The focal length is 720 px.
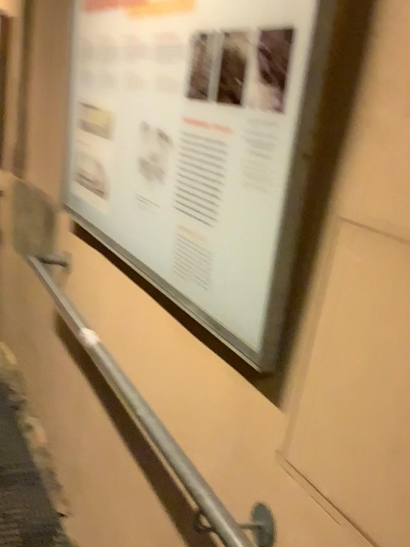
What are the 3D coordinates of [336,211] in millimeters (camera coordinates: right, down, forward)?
(239, -113, 1299)

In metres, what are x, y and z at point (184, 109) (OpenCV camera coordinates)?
(-0.05, -0.44, 1.95)

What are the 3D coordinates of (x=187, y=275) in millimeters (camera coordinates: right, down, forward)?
(-42, 5, 1778)

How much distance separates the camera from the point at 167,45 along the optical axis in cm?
210

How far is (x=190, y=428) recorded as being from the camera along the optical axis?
1760 millimetres

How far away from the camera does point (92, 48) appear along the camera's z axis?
99.8 inches

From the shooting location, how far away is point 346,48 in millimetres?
1329

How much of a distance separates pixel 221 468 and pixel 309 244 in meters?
0.54

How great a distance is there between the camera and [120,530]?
88.1 inches

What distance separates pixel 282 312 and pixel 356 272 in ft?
0.97

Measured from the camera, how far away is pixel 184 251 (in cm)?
183

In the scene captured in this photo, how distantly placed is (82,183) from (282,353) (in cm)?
127

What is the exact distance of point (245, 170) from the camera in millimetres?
1655

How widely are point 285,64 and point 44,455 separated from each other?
229cm

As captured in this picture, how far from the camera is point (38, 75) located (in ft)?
13.1

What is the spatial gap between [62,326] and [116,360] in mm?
709

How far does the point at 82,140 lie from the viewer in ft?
8.36
